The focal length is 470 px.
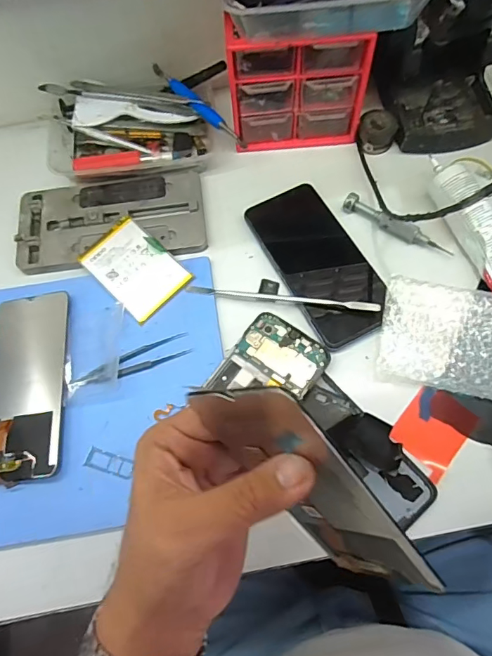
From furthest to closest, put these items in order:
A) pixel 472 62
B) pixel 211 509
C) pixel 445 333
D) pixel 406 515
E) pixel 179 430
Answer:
pixel 472 62 > pixel 445 333 > pixel 406 515 > pixel 179 430 > pixel 211 509

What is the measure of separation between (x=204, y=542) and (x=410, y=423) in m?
0.228

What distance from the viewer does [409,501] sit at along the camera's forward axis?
0.350m

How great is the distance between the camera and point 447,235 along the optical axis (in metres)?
0.430

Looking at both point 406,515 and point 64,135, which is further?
point 64,135

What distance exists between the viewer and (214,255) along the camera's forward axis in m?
0.441

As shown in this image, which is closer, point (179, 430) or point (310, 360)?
point (179, 430)

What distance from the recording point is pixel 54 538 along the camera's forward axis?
352 millimetres

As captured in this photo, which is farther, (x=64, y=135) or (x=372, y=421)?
(x=64, y=135)

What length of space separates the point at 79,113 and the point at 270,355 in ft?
1.039

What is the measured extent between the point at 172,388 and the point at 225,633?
0.260m

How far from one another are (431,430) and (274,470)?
206mm

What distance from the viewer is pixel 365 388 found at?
38.5 cm

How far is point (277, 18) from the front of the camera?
0.365 meters

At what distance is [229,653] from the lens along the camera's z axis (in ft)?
1.450

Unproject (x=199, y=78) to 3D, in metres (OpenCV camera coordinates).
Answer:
(-0.048, -0.254, 0.476)

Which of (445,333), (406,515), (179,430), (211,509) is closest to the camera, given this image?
(211,509)

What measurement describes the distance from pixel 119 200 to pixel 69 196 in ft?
0.168

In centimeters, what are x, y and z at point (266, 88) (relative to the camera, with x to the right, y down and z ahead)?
(1.8, -21.5, 41.9)

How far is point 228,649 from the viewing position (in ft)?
1.459

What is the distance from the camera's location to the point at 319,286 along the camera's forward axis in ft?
2.437

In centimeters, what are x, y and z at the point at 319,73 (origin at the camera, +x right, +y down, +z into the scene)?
(6.5, -22.6, 41.5)

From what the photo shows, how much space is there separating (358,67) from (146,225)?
0.774 ft
